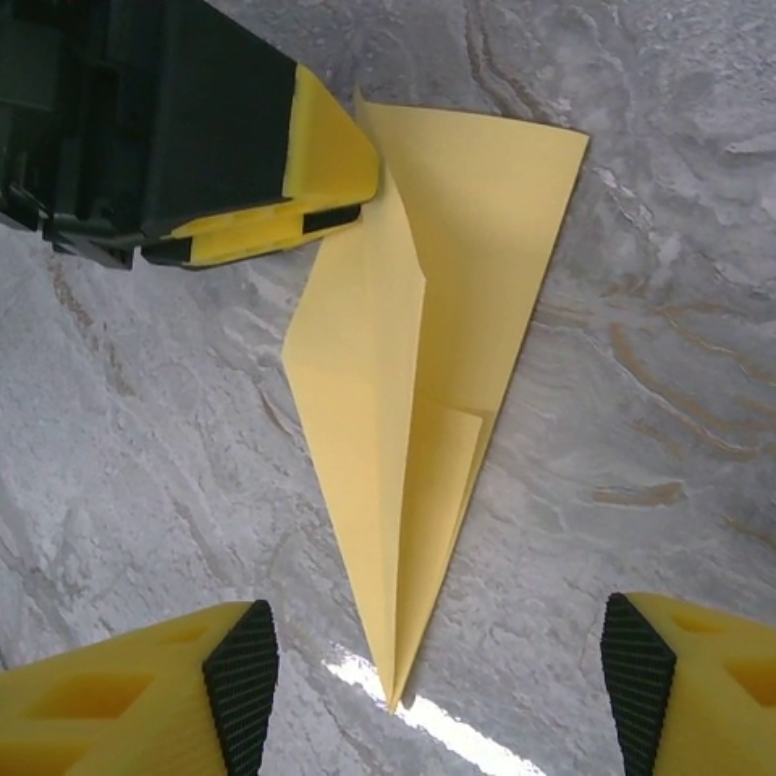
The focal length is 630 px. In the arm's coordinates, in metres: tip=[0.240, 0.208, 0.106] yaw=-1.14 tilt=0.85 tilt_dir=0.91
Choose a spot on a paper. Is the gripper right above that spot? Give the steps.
Paper: pixel (409, 468)
Spot straight below the gripper: (598, 601)
Gap right in the picture ≈ -0.055 m
Gap up in the picture ≈ 0.041 m
Picture right, in the arm's axes = (cos(yaw), sin(yaw)) = (cos(-1.14), sin(-1.14)) = (0.418, -0.909)
Picture up, in the arm's axes = (-sin(yaw), cos(yaw)) = (0.909, 0.418)
Move = gap right × picture right + gap up × picture up = -0.055 × (0.418, -0.909) + 0.041 × (0.909, 0.418) = (0.014, 0.067) m
New position = tip + move = (0.240, 0.208) + (0.014, 0.067) = (0.254, 0.275) m
Distance to move = √(0.014² + 0.067²) = 0.068 m
Lined up (within 0.02 m)? 0.068 ≥ 0.02, so no
